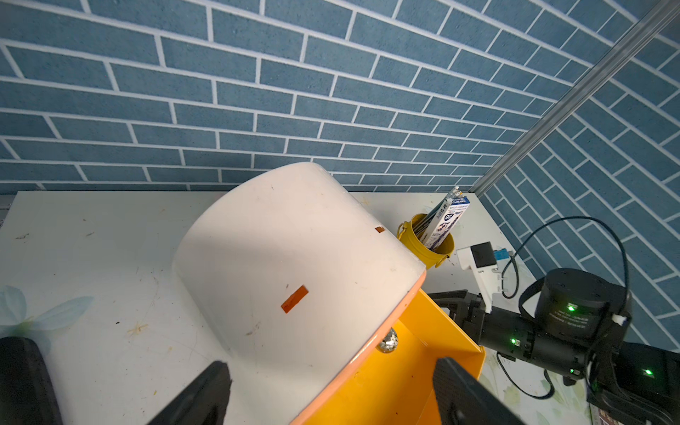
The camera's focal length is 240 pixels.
> Work out how far point (554, 61) is from the camera's viewpoint.
20.5 in
> Work out how far point (143, 268) is from the camera's viewpoint.
15.1 in
> Work out how far point (68, 202) is from the camera's viewpoint.
15.9 in
> Work out how far point (561, 168) is from the camera's viewpoint.
25.8 in
> Work out how far point (313, 108) is from the camera's viewpoint.
17.2 in
> Work out how far point (532, 323) is from the camera's viewpoint.
12.2 in
> how far away is point (330, 79) from the camera in this shot
15.9 in
